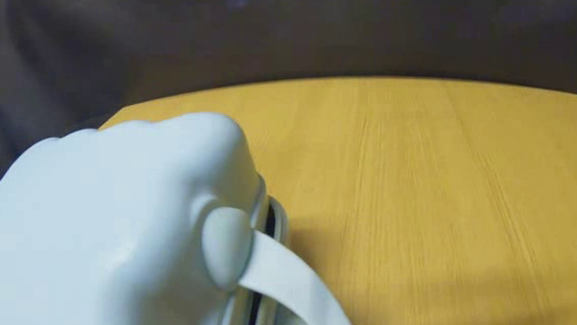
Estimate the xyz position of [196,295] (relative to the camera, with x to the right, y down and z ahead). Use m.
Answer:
(-0.037, 0.053, 0.109)

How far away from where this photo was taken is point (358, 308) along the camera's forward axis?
0.201m

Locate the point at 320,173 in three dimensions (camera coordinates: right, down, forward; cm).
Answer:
(3.3, 1.3, 34.0)

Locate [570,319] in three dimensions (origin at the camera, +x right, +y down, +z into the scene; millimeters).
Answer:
(198, 119, 140)

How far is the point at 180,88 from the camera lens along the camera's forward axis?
0.612m

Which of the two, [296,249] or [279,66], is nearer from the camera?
[296,249]

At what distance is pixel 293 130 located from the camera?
1.393 feet

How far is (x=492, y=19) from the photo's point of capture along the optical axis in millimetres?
397

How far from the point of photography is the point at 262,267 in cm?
12.5

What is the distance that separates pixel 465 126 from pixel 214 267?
368 mm

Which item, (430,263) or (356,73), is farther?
(356,73)

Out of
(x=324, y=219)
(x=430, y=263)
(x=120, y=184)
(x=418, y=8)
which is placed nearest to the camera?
(x=120, y=184)

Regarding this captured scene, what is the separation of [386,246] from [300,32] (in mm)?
409

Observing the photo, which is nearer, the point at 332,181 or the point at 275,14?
the point at 332,181

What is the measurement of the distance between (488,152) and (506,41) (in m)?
0.267

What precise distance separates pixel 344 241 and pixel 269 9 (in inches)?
16.68

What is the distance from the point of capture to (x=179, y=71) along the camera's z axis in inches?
22.94

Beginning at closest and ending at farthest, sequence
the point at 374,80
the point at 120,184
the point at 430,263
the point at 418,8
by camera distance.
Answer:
the point at 120,184
the point at 430,263
the point at 418,8
the point at 374,80

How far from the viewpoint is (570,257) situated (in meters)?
0.183

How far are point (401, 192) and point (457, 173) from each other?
0.067 m

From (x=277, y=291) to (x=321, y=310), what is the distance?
19mm

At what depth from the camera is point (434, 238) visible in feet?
0.777

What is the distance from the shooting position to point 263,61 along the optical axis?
0.545 metres
